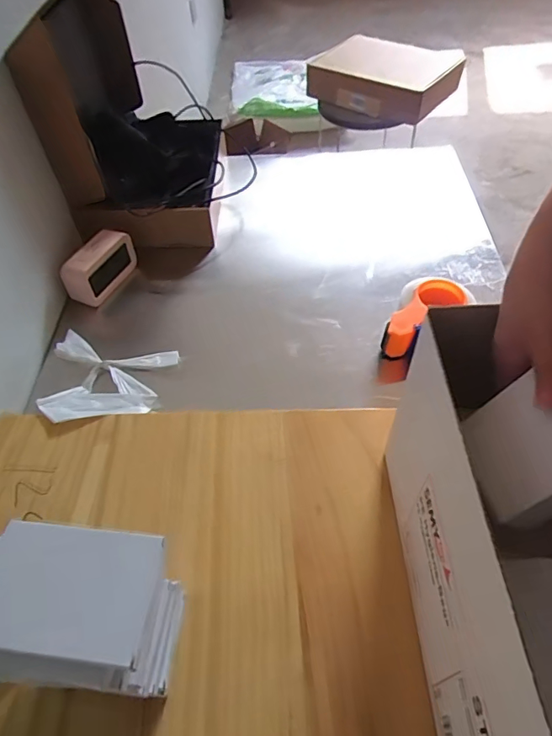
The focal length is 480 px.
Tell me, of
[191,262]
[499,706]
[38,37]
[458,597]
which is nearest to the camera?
[499,706]

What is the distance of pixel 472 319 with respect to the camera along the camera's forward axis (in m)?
0.406

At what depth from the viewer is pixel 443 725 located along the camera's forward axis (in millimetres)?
399

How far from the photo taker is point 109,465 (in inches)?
23.57

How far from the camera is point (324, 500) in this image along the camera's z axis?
0.560 metres

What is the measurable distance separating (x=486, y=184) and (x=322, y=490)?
1.831 meters

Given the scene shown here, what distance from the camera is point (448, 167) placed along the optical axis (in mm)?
1217

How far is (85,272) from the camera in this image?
0.813 m

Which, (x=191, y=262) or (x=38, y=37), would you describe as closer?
(x=38, y=37)

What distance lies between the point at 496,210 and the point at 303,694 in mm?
1806

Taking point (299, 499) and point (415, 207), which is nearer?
point (299, 499)

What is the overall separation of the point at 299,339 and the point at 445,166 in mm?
739

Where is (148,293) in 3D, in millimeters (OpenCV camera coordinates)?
(-262, -153, 987)

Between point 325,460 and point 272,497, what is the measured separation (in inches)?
3.13

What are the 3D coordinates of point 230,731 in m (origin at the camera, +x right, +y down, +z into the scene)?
(-0.041, 0.329, 0.436)

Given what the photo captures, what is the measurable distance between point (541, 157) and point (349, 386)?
1.821m

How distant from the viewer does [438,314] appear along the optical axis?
411 millimetres

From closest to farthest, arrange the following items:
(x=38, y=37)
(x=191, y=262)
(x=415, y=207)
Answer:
(x=38, y=37)
(x=191, y=262)
(x=415, y=207)

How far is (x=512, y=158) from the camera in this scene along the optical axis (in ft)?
6.574

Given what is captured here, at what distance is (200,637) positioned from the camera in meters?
0.487

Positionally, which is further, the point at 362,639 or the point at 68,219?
the point at 68,219

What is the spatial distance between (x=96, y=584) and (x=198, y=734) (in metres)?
0.203

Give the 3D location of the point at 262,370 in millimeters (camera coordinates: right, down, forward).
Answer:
(-21, 5, 769)
